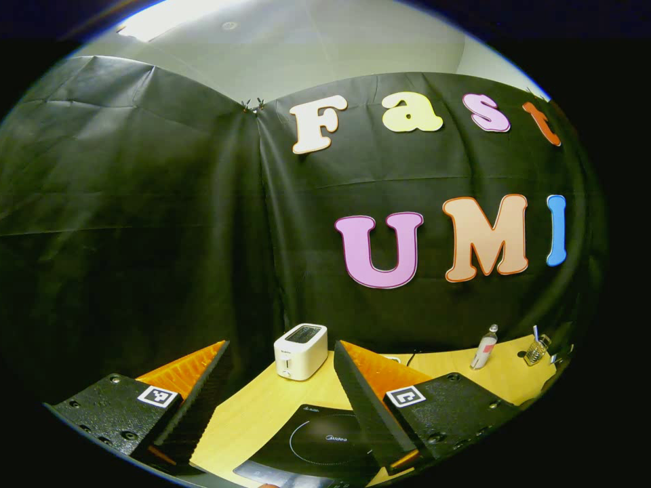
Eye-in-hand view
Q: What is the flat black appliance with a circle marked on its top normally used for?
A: It is a cooktop, normally used for heating pots and pans to cook food.
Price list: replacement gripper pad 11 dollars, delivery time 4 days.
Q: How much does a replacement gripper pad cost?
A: A replacement gripper pad costs 11 dollars.
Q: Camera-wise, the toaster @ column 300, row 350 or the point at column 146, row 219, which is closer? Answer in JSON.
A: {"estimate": "point at column 146, row 219"}
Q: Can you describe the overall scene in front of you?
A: I see a light wooden table set against black curtains, with a few kitchen items and other small objects on it. Large colourful letters are fixed to the curtain, and the two jaws of my gripper reach in from the bottom of the view.
